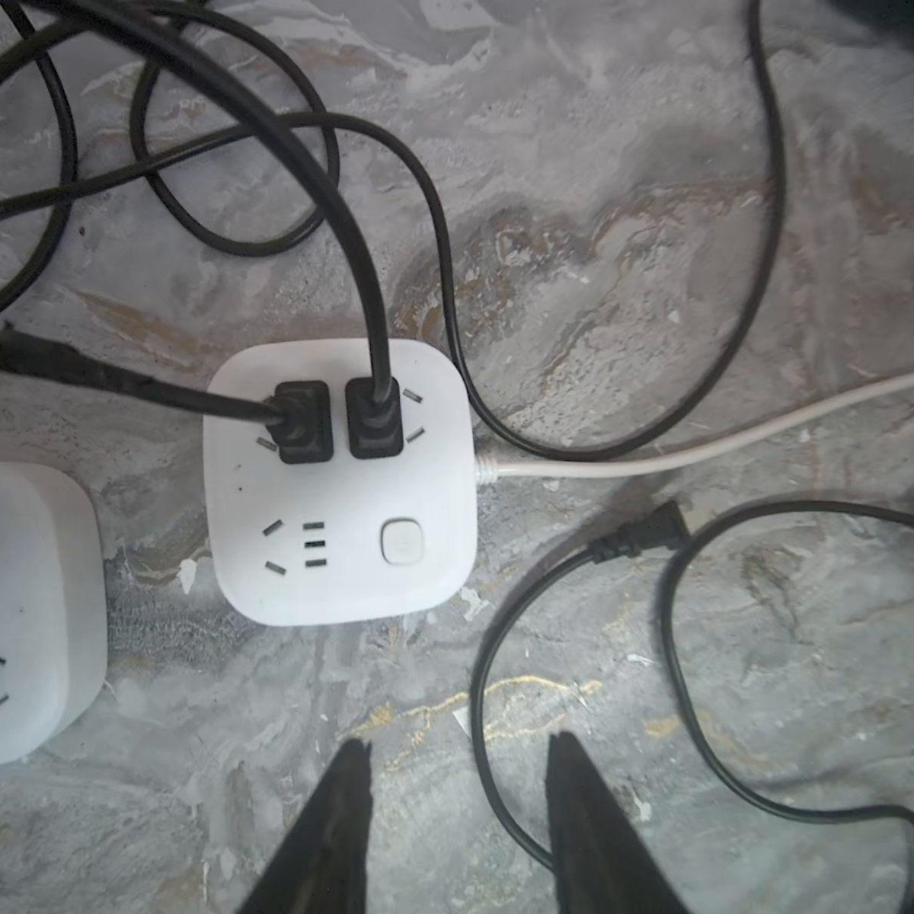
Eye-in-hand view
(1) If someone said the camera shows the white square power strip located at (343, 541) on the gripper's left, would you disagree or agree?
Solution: Agree.
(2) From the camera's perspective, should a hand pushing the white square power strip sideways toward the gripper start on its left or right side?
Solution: Left.
